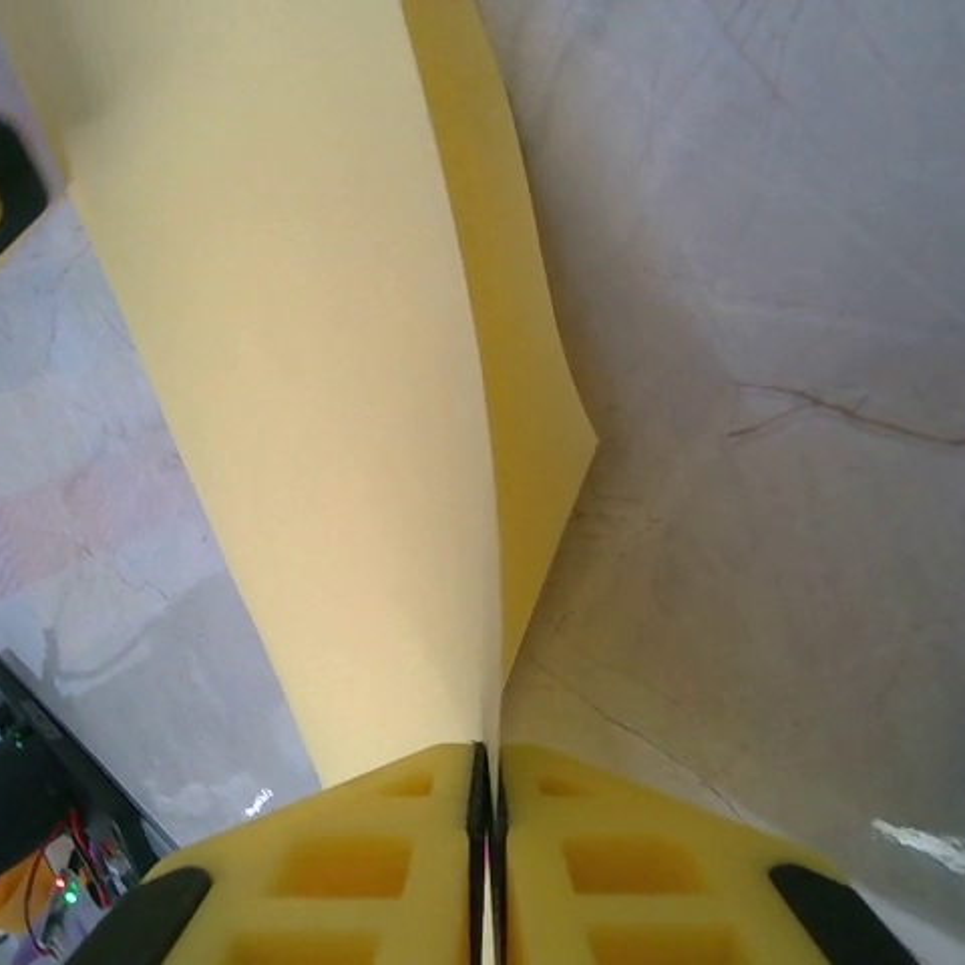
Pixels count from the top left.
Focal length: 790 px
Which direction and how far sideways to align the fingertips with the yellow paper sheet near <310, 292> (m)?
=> 0.024 to the left
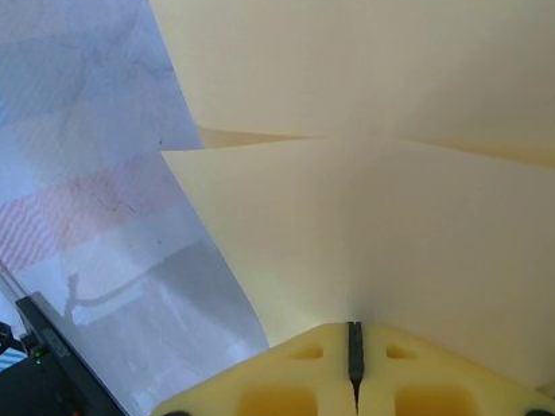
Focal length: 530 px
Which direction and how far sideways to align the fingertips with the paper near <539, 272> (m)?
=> 0.021 to the right
